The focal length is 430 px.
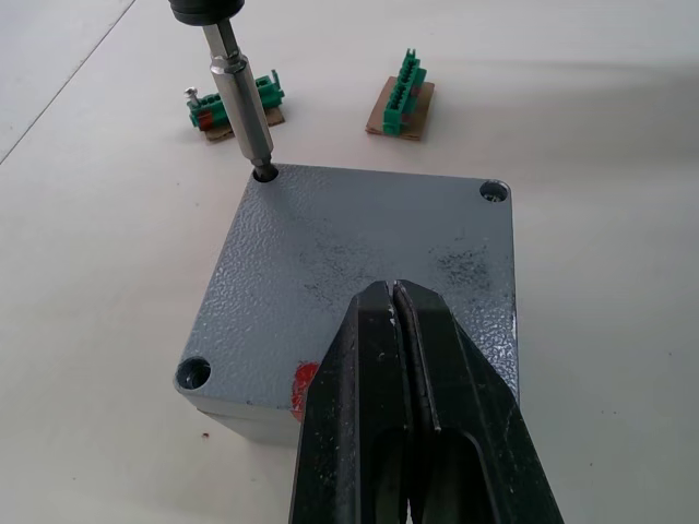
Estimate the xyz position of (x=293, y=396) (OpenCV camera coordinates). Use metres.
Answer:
(-0.011, 0.027, 0.086)

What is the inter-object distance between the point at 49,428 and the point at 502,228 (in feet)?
0.48

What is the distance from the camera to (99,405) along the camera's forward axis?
134 mm

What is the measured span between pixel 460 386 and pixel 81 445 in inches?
4.86

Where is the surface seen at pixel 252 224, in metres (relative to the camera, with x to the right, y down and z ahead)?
(-0.025, -0.010, 0.112)

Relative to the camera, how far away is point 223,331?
9.6 centimetres

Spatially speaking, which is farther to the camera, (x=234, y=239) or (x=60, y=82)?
(x=60, y=82)

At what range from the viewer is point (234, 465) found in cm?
12.3

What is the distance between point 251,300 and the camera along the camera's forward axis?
100mm

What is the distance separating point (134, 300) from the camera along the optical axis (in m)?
0.15

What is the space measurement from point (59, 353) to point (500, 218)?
0.487 feet

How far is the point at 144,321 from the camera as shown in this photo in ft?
0.49

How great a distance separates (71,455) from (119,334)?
1.54 inches

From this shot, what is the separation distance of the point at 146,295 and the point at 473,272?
11.7cm

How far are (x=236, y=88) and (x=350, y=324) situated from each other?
6.1 cm

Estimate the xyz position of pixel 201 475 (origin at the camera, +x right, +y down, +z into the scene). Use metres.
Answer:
(-0.042, 0.061, 0.122)

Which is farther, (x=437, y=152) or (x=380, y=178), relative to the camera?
(x=437, y=152)

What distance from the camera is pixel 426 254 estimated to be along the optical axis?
0.10 m

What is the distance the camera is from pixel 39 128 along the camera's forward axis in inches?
8.41

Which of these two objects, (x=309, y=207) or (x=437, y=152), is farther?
(x=437, y=152)

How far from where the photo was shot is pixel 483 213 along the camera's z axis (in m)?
0.11
